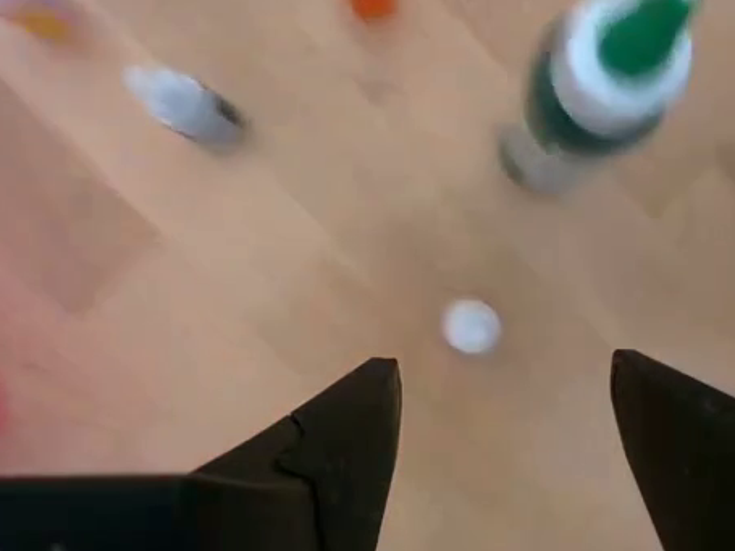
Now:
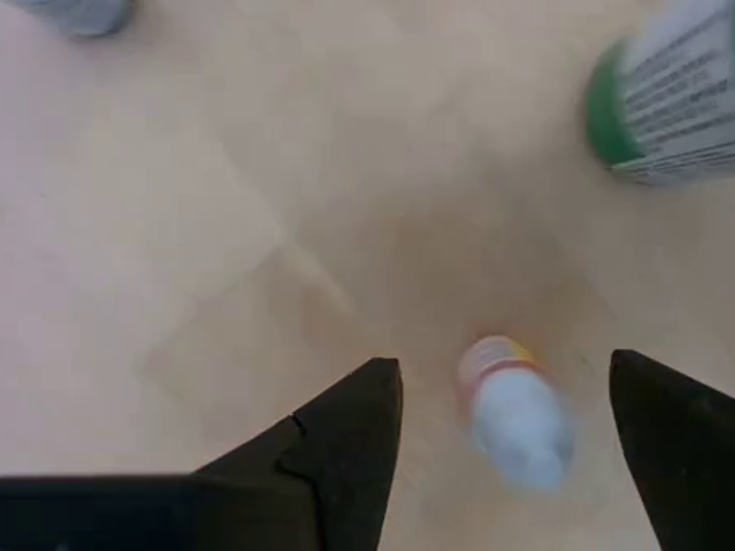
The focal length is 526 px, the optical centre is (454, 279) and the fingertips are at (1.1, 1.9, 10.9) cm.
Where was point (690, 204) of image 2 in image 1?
[579, 205]
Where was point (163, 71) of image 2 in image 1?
[263, 165]
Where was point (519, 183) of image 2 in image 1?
[470, 202]
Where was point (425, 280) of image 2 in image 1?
[419, 267]
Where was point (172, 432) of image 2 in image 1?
[274, 376]
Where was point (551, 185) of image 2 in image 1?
[490, 202]
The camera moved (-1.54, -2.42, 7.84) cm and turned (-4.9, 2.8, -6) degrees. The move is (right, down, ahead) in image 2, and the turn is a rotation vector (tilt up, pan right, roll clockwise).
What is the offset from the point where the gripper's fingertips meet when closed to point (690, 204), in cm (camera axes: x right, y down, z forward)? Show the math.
In image 1: (579, 205)
Lens distortion: small
Without the rotation = (579, 205) rotated by (4.9, -2.8, 6) degrees = (563, 172)
Shift in x = 563 − 690 = -127 px
Pixels from centre = 563 − 454 = 109 px
Depth = (focal length × move right − pixels from centre × move ahead) / shift = (526 × (-1.54) − 109 × 7.84) / (-127) = (-810.04 − 854.56) / (-127) = -1664.6 / (-127) = 13.1 cm
Right of the camera = (x − centre x) × depth / focal length = (690 − 454) × 13.1 / 526 = 5.9 cm
Down from the camera = (y − centre y) × depth / focal length = (204 − 279) × 13.1 / 526 = -1.9 cm
From the fingertips = (right, down, depth) − fingertips = (5.9, -1.9, 13.1) − (1.1, 1.9, 10.9) = (4.8, -3.8, 2.2) cm
Between the fingers? no
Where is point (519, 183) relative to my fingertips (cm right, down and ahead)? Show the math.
In image 1: (470, 202)
Lens distortion: small
Without the rotation = (470, 202) rotated by (4.9, -2.8, 6) degrees = (455, 156)
Shift in x = 455 − 519 = -64 px
Pixels from centre = 455 − 454 = 1 px
Depth = (focal length × move right − pixels from centre × move ahead) / shift = (526 × (-1.54) − 1 × 7.84) / (-64) = (-810.04 − 7.84) / (-64) = -817.88 / (-64) = 12.8 cm
Right of the camera = (x − centre x) × depth / focal length = (519 − 454) × 12.8 / 526 = 1.6 cm
Down from the camera = (y − centre y) × depth / focal length = (183 − 279) × 12.8 / 526 = -2.3 cm
From the fingertips = (right, down, depth) − fingertips = (1.6, -2.3, 12.8) − (1.1, 1.9, 10.9) = (0.5, -4.2, 1.9) cm
Between the fingers? no
